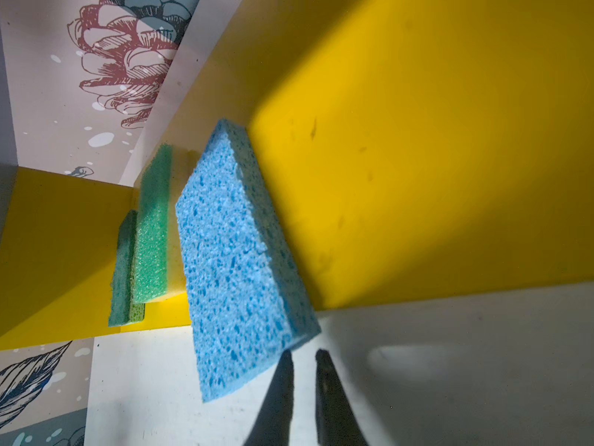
Question: Which one is deeper in the image, the blue sponge at (235, 262) or pixel (137, 43)?
Answer: pixel (137, 43)

Question: distance camera pixel (391, 44)
Answer in cm.
Answer: about 8.4 centimeters

Question: Is pixel (442, 195) further away from the camera than pixel (137, 151)? Reply YES or NO.
Answer: NO

Question: Kindly provide the distance between pixel (137, 43) and the blue sponge at (235, 262). Answer in cm.
Answer: about 42.2 centimeters

